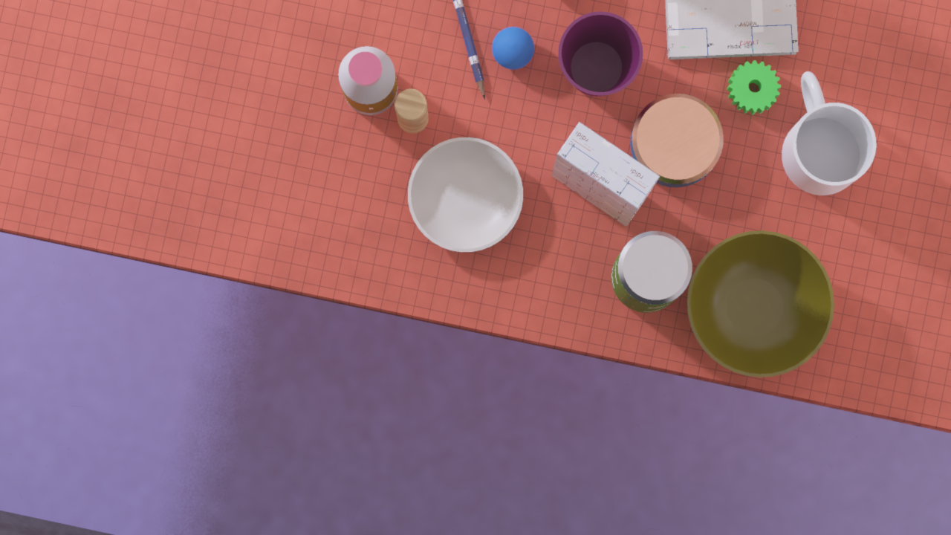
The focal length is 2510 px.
What's the distance to the can at [651, 271] from the camera position in metres?
=> about 2.23 m
Depth to the box at [603, 174], please. (in metres)
=> about 2.19 m
What's the straight distance from the mug at [827, 143] over to the box at [603, 174] in metres?
=> about 0.28 m
Say which is nearer to the lens: pixel [91, 370] or the mug at [827, 143].
=> the mug at [827, 143]
Does pixel [602, 282] or pixel [700, 391] sit farther from the camera?
=> pixel [700, 391]
I'd like the distance from the camera to the ball at [513, 47]. (in metres)
=> about 2.33 m
i need the depth for pixel [895, 147]
(in metres)
=> about 2.36 m
How far is pixel [700, 391] to pixel [513, 166] in metres?
=> about 0.80 m
